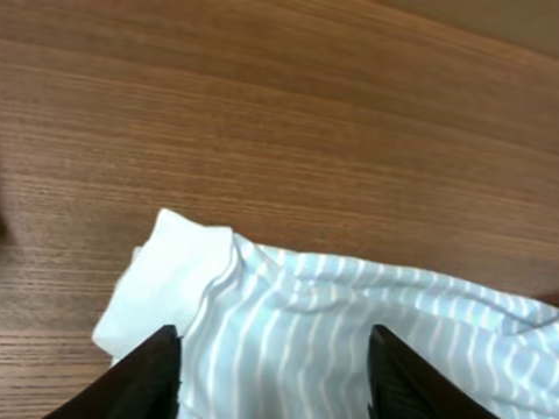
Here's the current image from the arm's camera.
(1) how far behind the spot at pixel (148, 244), depth-wise, is the spot at pixel (189, 112)? Report lengths in millimetres. Answer in a sentence.
Solution: The range offset of the spot at pixel (189, 112) beyond the spot at pixel (148, 244) is 37 millimeters.
(2) how far behind the spot at pixel (401, 211), depth-wise, is the spot at pixel (427, 22)? Report lengths in millimetres. Answer in a sentence.
Solution: The range offset of the spot at pixel (427, 22) beyond the spot at pixel (401, 211) is 62 millimeters.
(3) Going by depth from the camera, is the spot at pixel (303, 160) the nearer one relative to the spot at pixel (75, 232)?
Solution: no
